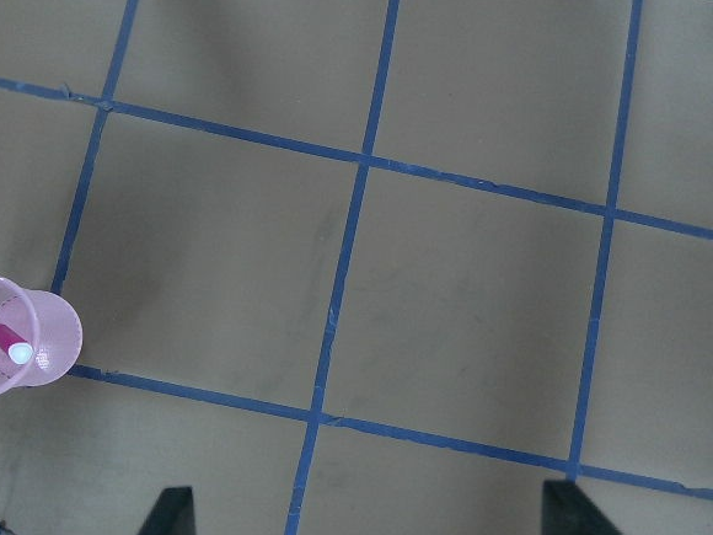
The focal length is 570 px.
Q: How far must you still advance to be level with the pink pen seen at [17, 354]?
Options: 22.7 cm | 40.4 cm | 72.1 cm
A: 22.7 cm
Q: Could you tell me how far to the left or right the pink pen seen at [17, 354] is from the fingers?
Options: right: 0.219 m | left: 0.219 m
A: left: 0.219 m
